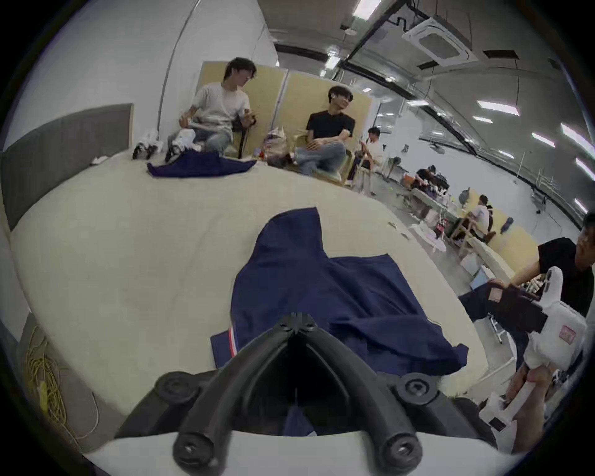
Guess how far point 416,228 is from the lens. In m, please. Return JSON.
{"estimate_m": 1.01}
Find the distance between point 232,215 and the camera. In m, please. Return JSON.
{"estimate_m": 0.48}
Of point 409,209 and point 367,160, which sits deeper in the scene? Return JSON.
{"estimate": "point 409,209"}
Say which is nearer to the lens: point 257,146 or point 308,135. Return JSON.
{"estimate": "point 308,135"}
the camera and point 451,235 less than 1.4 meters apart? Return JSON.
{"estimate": false}
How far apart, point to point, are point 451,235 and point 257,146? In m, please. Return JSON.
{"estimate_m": 3.86}
